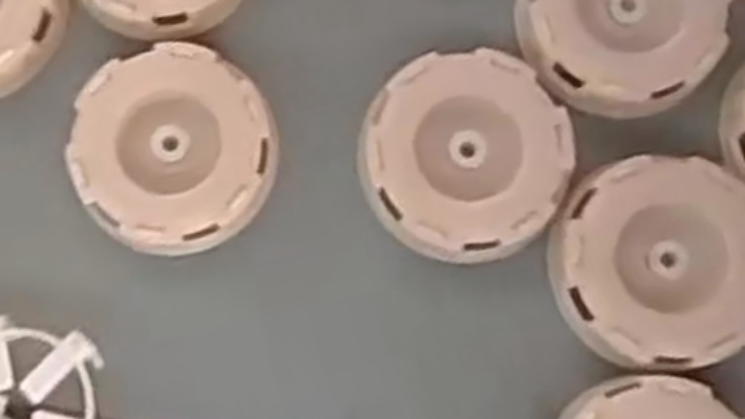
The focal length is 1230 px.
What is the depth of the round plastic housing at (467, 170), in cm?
37.6
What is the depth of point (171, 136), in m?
0.37
